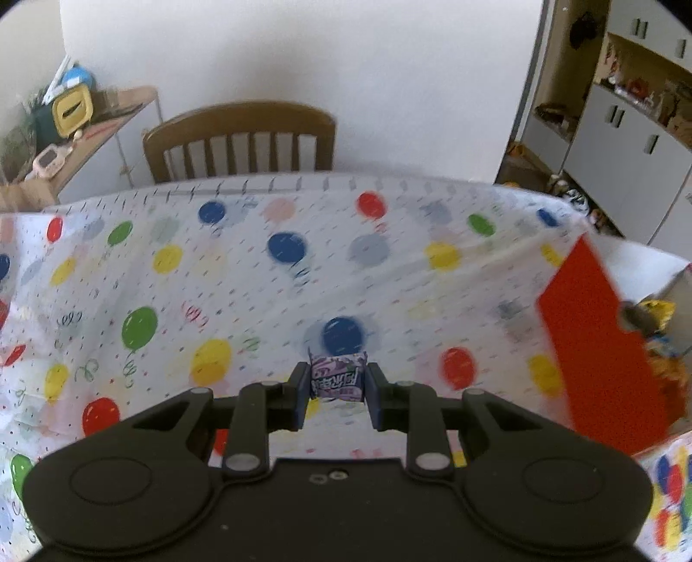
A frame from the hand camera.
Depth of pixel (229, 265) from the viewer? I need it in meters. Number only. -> 0.334
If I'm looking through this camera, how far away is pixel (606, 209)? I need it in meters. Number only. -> 1.578
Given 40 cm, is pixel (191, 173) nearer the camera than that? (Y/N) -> N.
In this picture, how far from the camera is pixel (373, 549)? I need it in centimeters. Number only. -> 3.9
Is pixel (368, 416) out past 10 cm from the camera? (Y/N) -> Y.
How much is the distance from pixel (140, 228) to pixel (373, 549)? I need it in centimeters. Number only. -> 44.6
